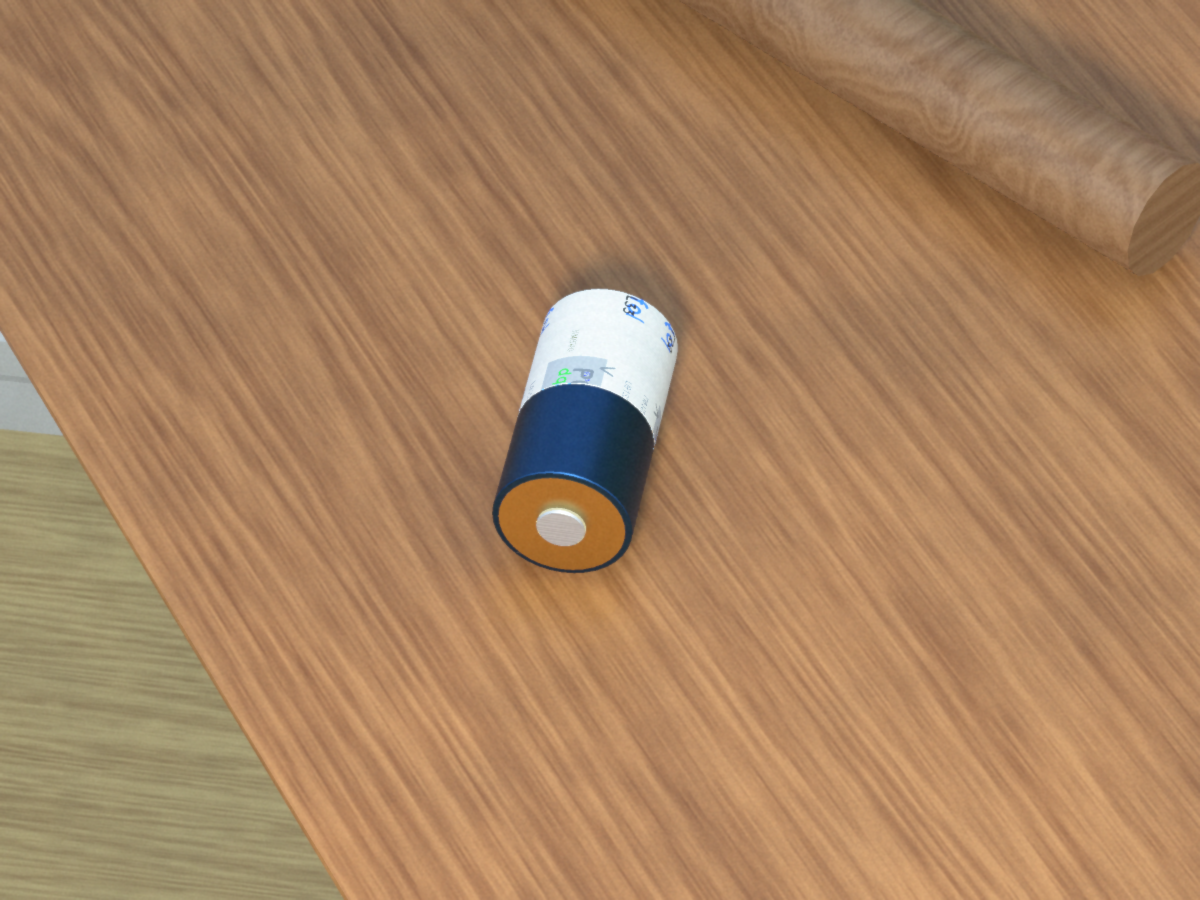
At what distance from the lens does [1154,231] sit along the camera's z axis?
91.4cm

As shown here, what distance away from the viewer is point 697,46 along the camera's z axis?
0.973 m

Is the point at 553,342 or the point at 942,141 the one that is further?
the point at 942,141

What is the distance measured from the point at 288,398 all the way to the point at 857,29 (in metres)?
0.140

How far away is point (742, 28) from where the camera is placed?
0.960 m

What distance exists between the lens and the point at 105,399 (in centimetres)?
89.8

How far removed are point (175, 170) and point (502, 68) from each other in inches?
2.86

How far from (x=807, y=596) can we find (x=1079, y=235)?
0.105m

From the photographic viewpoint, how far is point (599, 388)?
863 millimetres

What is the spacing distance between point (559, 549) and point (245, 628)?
5.9 centimetres

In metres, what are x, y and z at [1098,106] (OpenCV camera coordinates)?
(0.098, -0.067, 0.924)

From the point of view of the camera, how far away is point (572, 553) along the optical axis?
861 mm

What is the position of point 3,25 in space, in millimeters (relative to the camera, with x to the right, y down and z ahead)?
(-124, -88, 977)

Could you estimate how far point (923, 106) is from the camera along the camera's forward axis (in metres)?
0.932

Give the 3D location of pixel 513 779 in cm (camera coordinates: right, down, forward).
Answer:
(-1.5, 5.8, 83.0)

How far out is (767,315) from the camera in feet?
3.002

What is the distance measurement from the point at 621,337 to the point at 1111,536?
0.322 ft

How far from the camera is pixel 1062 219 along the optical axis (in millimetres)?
919

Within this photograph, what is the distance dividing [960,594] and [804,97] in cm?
14.2
